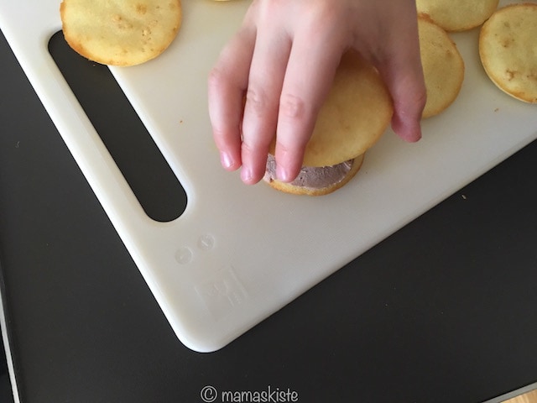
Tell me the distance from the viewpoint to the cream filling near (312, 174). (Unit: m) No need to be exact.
The camera is 0.39 m from the cream filling near (312, 174).
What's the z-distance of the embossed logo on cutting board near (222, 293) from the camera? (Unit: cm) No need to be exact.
Roughly 39 cm.
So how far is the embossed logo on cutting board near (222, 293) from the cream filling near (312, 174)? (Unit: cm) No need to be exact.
Approximately 7 cm.
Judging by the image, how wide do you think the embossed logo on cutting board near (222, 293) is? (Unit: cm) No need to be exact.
2 cm, roughly.
